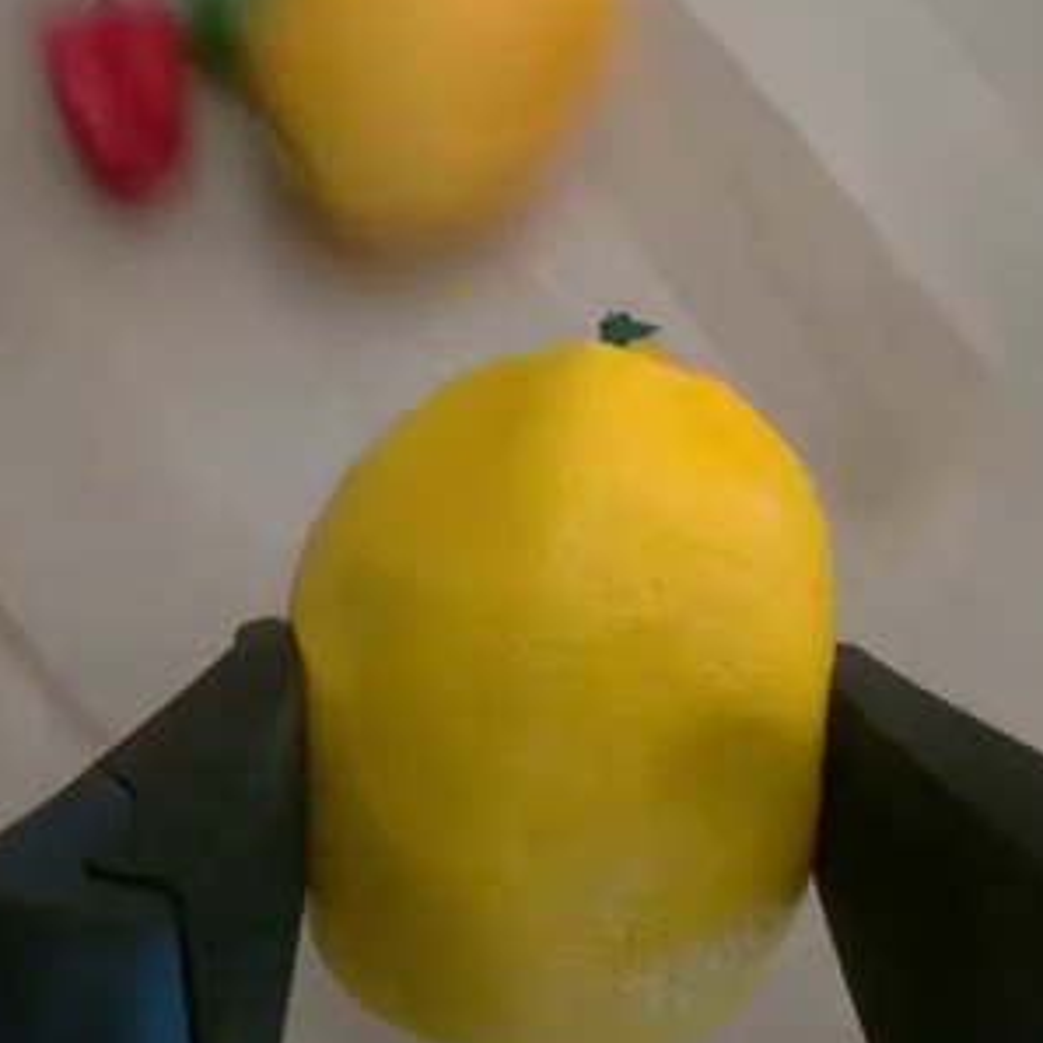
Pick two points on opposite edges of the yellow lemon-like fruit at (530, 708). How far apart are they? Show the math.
Actual size ≈ 4.1 cm
Opposite edges: (310, 724), (823, 689)
Apparent size = √((823 − 310)² + (724 − 689)²) = 514 px
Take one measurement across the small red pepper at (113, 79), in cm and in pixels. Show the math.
Actual size ≈ 2.3 cm
Opposite edges: (51, 87), (183, 71)
Apparent size = √((183 − 51)² + (87 − 71)²) = 133 px
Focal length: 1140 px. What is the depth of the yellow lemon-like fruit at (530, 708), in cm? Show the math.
Depth = focal length × actual size / apparent size = 1140 × 4.1 / 514 = 9.1 cm
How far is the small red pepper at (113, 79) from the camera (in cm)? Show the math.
Depth = focal length × actual size / apparent size = 1140 × 2.3 / 133 = 19.7 cm
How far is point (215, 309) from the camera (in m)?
0.220
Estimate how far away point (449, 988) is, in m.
0.091
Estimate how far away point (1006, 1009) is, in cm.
7.0
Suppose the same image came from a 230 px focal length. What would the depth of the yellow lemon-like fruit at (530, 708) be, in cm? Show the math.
Depth = focal length × actual size / apparent size = 230 × 4.1 / 514 = 1.8 cm
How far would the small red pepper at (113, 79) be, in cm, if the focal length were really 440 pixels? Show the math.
Depth = focal length × actual size / apparent size = 440 × 2.3 / 133 = 7.6 cm
